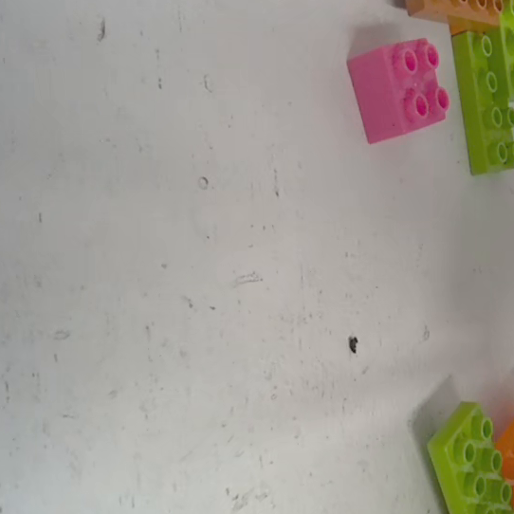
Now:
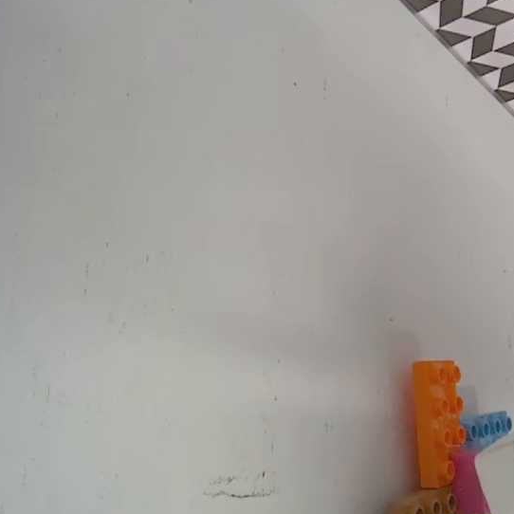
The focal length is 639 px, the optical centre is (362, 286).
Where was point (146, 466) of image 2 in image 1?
out of view
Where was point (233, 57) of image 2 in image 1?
out of view
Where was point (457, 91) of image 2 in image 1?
out of view
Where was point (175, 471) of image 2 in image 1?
out of view
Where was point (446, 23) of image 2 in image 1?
out of view
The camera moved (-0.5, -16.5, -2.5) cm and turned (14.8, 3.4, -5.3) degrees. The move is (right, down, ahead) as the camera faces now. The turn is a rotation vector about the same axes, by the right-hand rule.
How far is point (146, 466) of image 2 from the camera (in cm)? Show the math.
Same point in image 1: out of view, so can't triangulate
Depth by eye ~ 22.4 cm
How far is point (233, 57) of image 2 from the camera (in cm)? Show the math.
Same point in image 1: out of view, so can't triangulate
Depth by eye ~ 28.9 cm
